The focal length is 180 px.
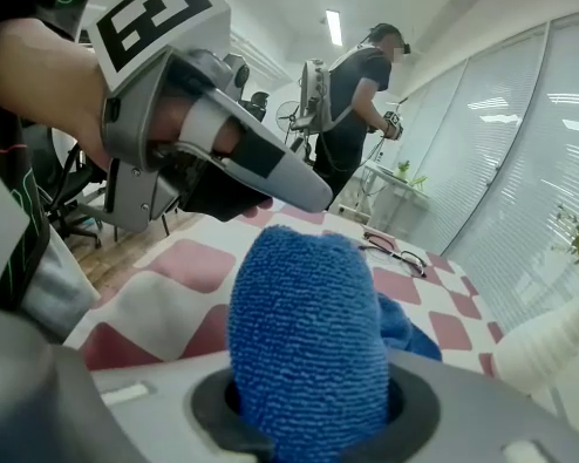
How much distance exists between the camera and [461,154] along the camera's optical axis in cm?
90.8

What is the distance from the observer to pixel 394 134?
876 millimetres

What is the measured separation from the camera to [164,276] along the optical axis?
163 millimetres

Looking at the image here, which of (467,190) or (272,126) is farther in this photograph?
(272,126)

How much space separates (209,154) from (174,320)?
0.13 meters

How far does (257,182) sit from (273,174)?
0.035 ft

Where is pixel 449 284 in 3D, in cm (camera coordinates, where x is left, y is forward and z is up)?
(-32.2, 26.0, -10.2)

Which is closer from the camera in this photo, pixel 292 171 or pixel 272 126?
pixel 292 171

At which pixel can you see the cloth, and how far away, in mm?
(306,326), 54 mm

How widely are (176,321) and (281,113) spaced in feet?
13.02

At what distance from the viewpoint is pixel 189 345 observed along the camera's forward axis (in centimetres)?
11.6

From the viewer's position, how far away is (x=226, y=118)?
87mm

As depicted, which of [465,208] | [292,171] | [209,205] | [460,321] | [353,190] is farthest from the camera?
[353,190]

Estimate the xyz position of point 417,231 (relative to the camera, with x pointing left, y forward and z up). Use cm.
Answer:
(-106.7, 124.6, 2.2)

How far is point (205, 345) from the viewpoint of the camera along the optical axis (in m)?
0.12

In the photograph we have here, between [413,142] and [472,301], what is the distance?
8.296 ft

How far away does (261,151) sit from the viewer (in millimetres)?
95

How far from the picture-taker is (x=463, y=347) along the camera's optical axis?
13.9 centimetres
